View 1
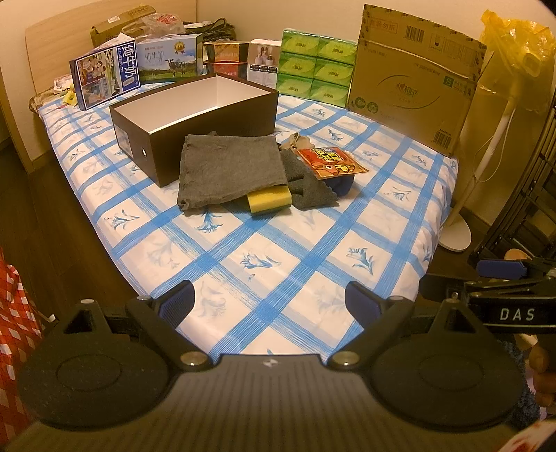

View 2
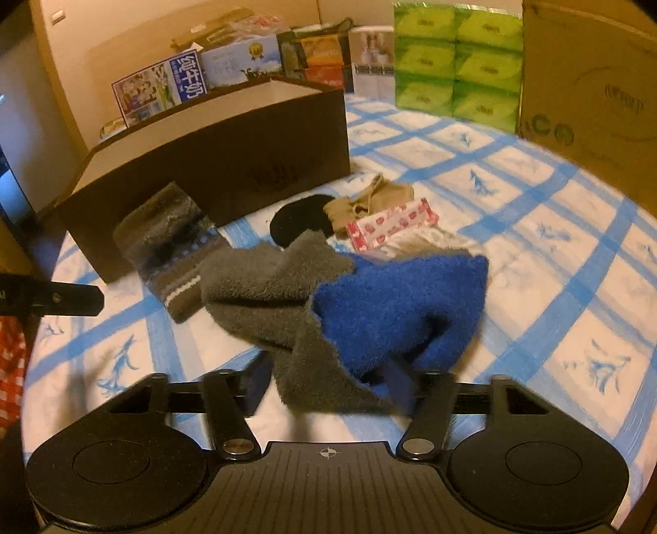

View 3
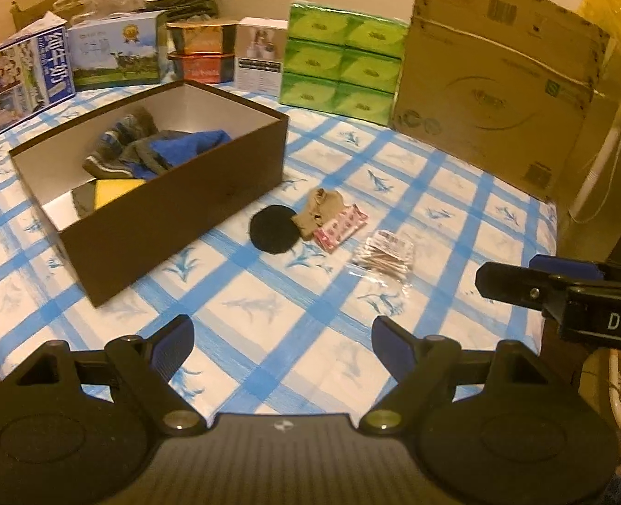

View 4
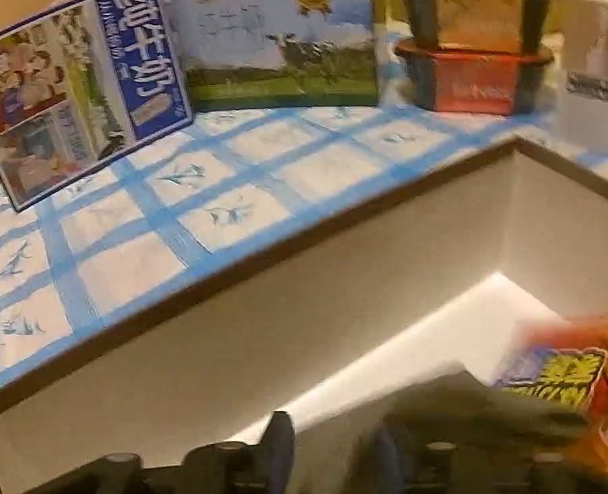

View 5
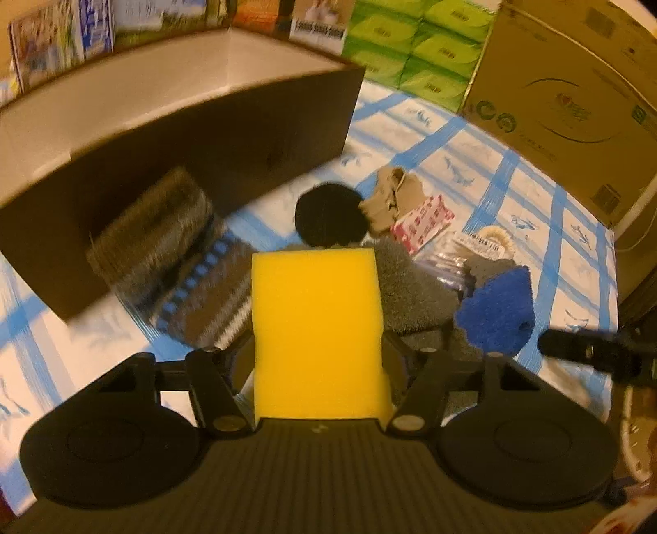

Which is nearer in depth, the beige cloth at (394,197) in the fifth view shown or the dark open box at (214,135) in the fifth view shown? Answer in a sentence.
Weighing the beige cloth at (394,197) in the fifth view shown against the dark open box at (214,135) in the fifth view shown for camera distance, the nearer is the dark open box.

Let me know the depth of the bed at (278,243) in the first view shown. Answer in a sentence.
Looking through the camera, the bed at (278,243) in the first view shown is about 40.8 cm away.

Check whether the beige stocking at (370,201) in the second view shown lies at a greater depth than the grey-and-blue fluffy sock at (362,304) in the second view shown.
yep

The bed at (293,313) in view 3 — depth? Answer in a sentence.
The depth of the bed at (293,313) in view 3 is 37.8 cm.

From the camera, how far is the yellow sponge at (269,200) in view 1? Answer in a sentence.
The camera is separated from the yellow sponge at (269,200) in view 1 by 42.1 cm.

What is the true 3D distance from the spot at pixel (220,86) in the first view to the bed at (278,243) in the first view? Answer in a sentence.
Measured point to point, the spot at pixel (220,86) in the first view and the bed at (278,243) in the first view are 55.2 cm apart.

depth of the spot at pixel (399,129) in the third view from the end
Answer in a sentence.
The spot at pixel (399,129) in the third view from the end is at a depth of 73.9 cm.

